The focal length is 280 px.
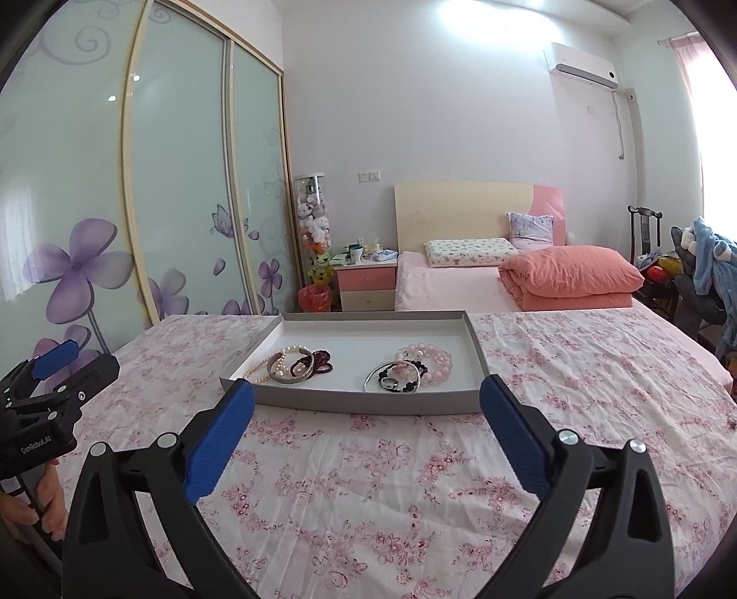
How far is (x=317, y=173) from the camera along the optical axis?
207.3 cm

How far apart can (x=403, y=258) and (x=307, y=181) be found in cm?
97.9

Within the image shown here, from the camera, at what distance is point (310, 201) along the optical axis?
2.099 meters

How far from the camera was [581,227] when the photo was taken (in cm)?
202.7

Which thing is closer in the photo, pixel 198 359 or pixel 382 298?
pixel 198 359

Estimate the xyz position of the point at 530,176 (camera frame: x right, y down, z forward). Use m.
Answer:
(1.385, -1.040, 1.968)

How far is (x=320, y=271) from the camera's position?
2265mm

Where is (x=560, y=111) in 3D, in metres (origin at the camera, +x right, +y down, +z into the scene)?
(1.729, -1.683, 1.686)

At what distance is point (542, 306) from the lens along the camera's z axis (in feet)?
3.583

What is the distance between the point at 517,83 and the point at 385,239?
1.918 m

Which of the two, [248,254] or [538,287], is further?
[248,254]

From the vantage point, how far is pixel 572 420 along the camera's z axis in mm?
229

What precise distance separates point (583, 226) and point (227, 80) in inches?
120.27

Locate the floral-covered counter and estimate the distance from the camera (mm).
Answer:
[575,414], 234 mm

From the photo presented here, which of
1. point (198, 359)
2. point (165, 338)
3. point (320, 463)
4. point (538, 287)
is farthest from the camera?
point (538, 287)

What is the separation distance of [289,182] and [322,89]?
896mm

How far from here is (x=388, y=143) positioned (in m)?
2.060

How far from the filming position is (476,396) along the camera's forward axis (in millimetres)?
265
